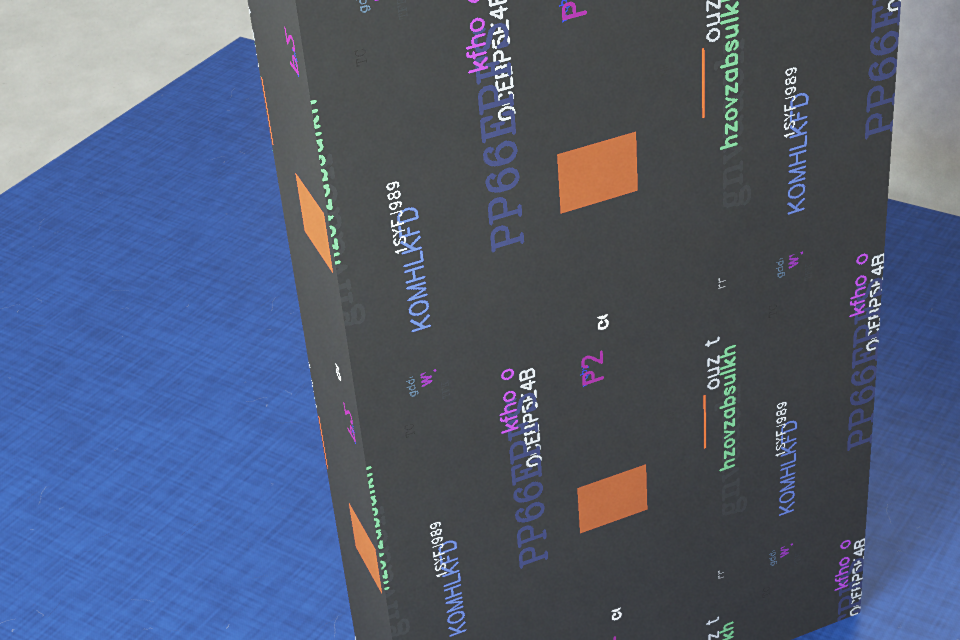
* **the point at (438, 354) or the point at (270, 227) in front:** the point at (438, 354)
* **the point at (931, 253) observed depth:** 0.859 metres
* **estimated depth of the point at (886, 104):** 0.541 metres
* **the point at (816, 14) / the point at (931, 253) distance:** 0.373 metres
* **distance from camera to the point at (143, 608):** 0.703 metres
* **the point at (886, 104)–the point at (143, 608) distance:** 0.354 metres
